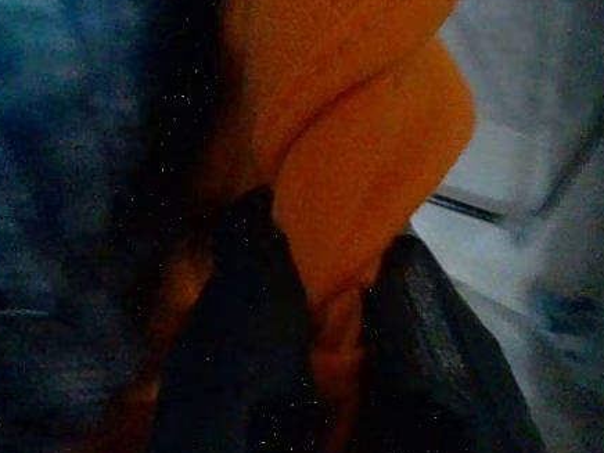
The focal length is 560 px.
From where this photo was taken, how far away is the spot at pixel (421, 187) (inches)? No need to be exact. Approximately 3 inches
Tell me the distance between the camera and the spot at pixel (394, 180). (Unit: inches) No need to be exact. Approximately 3 inches
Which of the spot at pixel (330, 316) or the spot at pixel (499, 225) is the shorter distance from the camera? The spot at pixel (330, 316)
